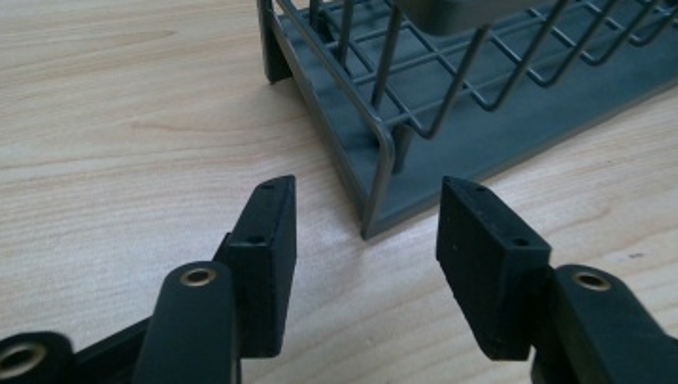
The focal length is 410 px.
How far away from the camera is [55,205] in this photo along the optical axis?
0.155 metres

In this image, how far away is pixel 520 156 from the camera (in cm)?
17.6

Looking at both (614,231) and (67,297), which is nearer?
(67,297)

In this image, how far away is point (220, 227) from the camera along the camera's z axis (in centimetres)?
15.9

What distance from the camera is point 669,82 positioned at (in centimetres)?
21.1

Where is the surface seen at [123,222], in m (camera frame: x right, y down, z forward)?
(-0.083, 0.012, 0.155)

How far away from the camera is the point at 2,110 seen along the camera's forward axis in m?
0.175

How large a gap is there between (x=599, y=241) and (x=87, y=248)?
203 millimetres

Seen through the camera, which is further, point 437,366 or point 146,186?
point 146,186

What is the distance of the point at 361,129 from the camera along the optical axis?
0.155m

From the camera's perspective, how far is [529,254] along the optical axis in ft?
0.238

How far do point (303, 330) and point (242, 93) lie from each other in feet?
0.367

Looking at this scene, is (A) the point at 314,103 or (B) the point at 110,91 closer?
(A) the point at 314,103

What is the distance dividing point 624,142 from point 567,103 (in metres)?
0.041

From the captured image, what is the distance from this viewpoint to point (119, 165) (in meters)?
0.167

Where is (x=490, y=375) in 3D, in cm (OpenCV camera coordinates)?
(5.2, 6.3, 14.3)

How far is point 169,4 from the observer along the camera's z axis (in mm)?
219

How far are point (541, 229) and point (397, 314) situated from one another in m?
0.073

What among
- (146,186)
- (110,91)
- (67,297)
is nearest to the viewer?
(67,297)

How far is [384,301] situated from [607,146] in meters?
0.137

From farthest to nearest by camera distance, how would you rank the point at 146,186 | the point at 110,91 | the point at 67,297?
the point at 110,91
the point at 146,186
the point at 67,297

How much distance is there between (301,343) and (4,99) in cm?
17.0

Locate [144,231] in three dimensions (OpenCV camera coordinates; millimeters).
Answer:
(-74, 15, 154)
